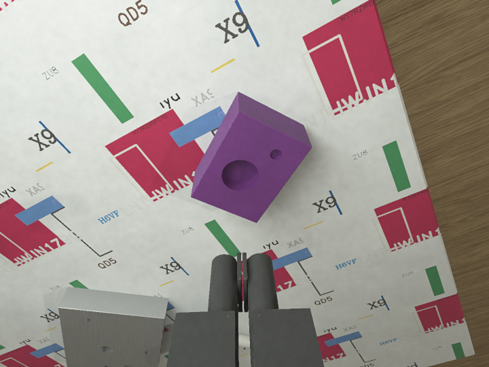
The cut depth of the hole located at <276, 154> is 0.4 cm.
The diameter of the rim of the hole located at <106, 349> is 1.4 cm.
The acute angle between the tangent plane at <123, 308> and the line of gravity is 0°.
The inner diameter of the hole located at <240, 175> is 2.6 cm.
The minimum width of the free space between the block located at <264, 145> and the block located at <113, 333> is 16.2 cm.
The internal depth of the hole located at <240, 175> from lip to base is 1.2 cm.
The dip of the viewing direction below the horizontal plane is 55°.
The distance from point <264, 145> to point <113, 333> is 27.3 cm.
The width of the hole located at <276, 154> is 0.8 cm.
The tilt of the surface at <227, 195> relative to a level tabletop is 0°.
